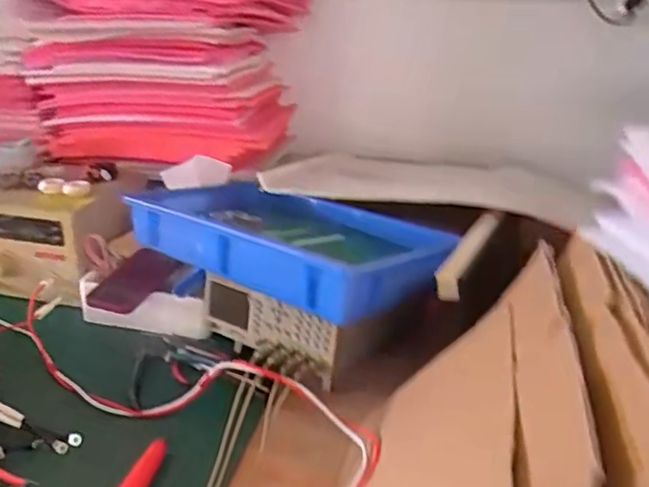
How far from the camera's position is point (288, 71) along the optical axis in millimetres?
1373

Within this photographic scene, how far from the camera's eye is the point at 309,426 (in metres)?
0.753

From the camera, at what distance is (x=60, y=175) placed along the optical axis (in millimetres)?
1035

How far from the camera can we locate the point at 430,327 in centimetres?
87.9

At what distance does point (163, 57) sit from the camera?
1.079 m

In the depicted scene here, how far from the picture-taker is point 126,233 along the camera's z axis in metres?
0.986

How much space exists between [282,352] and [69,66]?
2.397 ft

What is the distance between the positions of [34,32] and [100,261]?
1.578ft

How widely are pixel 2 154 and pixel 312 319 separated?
0.734 m

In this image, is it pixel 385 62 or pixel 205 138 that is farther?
pixel 385 62

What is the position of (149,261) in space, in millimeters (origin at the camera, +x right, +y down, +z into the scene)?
(-347, 35, 1160)

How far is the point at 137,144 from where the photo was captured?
112.1 cm

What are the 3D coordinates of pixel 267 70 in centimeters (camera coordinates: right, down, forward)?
(-13.3, -40.6, 139.1)

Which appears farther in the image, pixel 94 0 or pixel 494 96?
pixel 494 96

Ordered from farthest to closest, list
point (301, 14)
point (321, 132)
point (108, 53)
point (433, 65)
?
point (321, 132), point (433, 65), point (301, 14), point (108, 53)

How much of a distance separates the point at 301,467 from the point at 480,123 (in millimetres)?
960

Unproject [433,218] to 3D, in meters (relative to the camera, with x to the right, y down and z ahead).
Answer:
(0.160, -0.037, 0.889)

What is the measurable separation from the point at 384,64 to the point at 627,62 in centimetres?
49.1

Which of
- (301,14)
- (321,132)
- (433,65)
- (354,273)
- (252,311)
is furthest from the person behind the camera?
(321,132)

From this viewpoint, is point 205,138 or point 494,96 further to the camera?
point 494,96

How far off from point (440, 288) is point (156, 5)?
745mm

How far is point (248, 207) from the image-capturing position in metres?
0.989

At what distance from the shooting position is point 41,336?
90.3 centimetres
